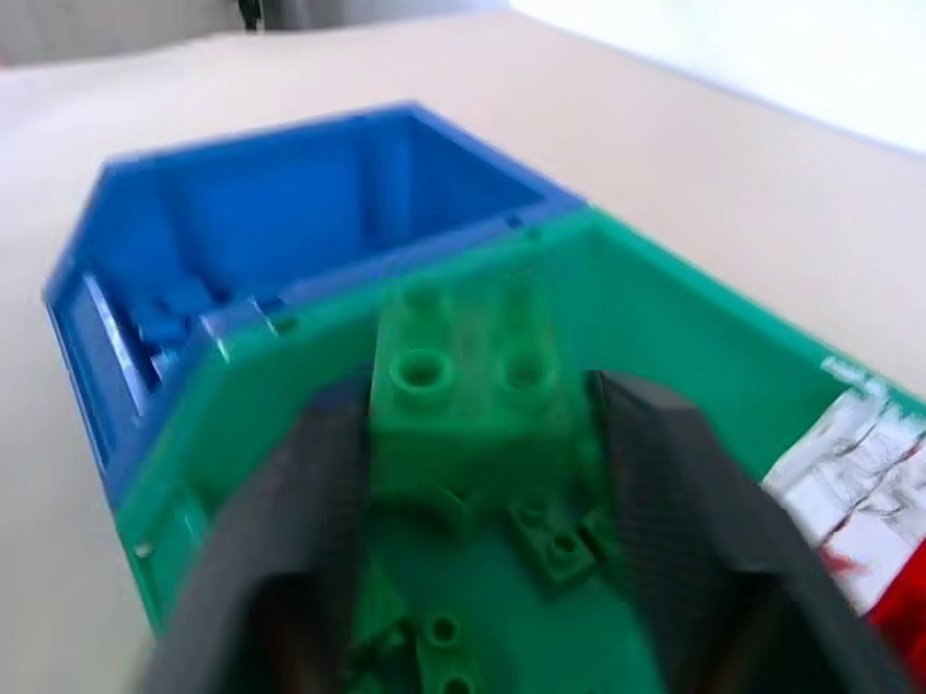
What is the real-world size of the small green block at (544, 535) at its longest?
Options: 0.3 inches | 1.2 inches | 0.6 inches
1.2 inches
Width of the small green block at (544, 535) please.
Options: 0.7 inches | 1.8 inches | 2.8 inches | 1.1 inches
0.7 inches
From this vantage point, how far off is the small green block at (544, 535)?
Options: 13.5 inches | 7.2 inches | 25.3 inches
7.2 inches
